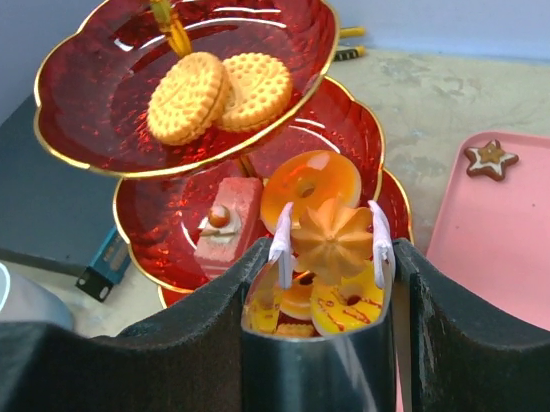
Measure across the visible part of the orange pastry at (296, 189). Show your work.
Real size ≈ 6.6 cm
Edges: (261, 201), (357, 170)
Size in the image = sqrt((357 - 261)^2 + (201 - 170)^2) = 101 px
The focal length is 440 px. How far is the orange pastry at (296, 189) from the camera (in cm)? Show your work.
Depth = focal length * real size / size in the image = 440 * 6.6 / 101 = 28.8 cm
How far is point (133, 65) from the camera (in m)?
0.25
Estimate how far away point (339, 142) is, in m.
0.31
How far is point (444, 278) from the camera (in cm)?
10.5
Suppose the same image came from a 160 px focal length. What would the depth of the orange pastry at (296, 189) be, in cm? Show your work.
Depth = focal length * real size / size in the image = 160 * 6.6 / 101 = 10.5 cm
